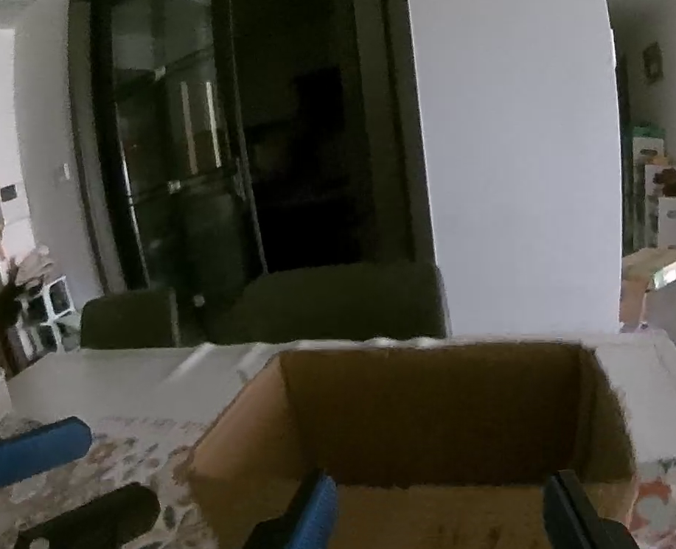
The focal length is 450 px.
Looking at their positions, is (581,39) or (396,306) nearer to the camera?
(396,306)

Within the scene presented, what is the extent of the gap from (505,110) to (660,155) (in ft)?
9.516

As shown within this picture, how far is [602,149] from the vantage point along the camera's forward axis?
1.148 m

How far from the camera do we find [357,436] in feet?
1.119

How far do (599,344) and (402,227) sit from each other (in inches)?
41.04

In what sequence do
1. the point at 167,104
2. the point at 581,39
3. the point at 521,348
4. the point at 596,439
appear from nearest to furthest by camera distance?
the point at 596,439, the point at 521,348, the point at 581,39, the point at 167,104

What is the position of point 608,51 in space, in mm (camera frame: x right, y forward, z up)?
(733, 1058, 705)

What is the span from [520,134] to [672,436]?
3.530ft

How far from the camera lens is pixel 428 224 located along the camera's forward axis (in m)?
1.397

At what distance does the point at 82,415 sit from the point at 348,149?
1.253 metres

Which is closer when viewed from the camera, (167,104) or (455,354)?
(455,354)

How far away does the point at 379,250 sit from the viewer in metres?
1.664

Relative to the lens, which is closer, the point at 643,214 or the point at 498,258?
the point at 498,258

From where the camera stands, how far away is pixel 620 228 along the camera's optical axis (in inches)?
46.83

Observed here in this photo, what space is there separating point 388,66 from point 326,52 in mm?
275

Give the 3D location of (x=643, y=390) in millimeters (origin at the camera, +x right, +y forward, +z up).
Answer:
(349, 425, -126)

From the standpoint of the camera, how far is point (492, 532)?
16.4 cm

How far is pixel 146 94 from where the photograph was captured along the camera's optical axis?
176.9 centimetres

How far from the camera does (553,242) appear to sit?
127.7 cm

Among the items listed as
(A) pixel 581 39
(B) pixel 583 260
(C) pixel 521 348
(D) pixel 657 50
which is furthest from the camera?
(D) pixel 657 50

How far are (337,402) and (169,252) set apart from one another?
1796 mm

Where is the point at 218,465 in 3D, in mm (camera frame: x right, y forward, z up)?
(-76, 249, -109)

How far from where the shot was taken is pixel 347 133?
1.603 m
